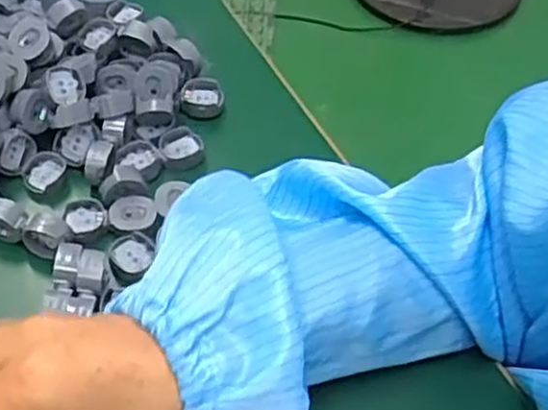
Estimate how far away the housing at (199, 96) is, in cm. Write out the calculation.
Edges: (179, 99), (224, 99)
Physical size ≈ 3.1 cm
Size in the image = 224 - 179 = 45 px
Focal length ≈ 750 px
Distance = focal length × physical size / size in the image = 750 × 3.1 / 45 = 51.7 cm
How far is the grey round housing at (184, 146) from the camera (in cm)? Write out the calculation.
Edges: (181, 125), (181, 172)
Physical size ≈ 3.1 cm
Size in the image = 172 - 125 = 47 px
Distance = focal length × physical size / size in the image = 750 × 3.1 / 47 = 49.5 cm
